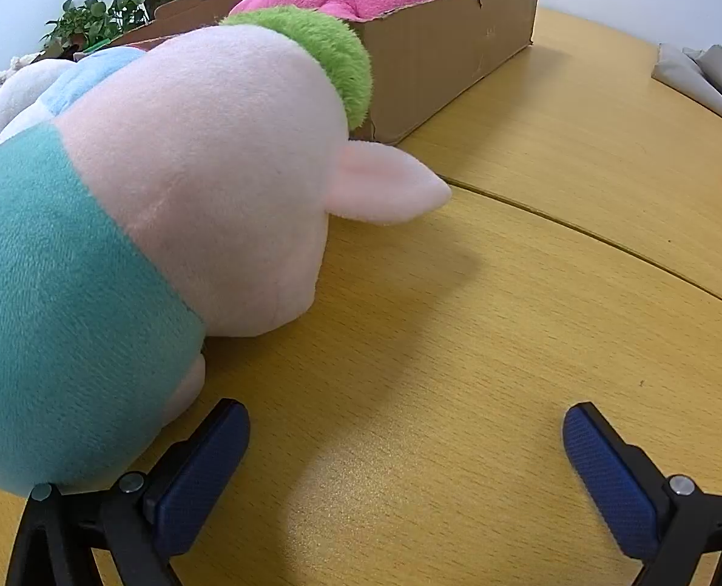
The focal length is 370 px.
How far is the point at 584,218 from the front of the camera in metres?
0.165

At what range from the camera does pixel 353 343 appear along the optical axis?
136 mm

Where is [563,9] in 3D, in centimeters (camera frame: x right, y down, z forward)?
(43.6, -65.7, 57.3)

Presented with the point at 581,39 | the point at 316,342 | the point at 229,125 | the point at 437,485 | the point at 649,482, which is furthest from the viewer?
the point at 581,39

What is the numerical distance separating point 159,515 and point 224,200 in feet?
0.243

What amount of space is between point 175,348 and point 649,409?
0.161 m

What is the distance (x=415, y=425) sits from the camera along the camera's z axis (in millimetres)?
116

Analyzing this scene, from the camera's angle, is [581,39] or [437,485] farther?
[581,39]

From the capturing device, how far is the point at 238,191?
0.088 meters

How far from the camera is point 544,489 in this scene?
0.317ft

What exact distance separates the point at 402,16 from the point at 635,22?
80.9cm

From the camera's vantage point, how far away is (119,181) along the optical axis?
0.072 meters

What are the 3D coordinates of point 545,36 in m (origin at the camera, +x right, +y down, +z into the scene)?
(0.249, -0.371, 0.391)

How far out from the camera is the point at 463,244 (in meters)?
0.160

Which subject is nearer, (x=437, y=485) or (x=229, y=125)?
(x=229, y=125)

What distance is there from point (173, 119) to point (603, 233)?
7.36 inches

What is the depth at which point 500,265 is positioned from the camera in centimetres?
15.1

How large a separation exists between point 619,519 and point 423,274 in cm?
11.6

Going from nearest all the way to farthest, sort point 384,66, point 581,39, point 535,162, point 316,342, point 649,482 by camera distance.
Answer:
point 649,482, point 316,342, point 384,66, point 535,162, point 581,39

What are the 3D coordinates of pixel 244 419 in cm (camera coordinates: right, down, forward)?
(-3.8, 4.0, 11.1)

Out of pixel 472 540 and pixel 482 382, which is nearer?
pixel 472 540

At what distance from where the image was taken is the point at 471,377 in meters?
0.123

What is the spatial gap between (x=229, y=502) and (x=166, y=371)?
0.050m
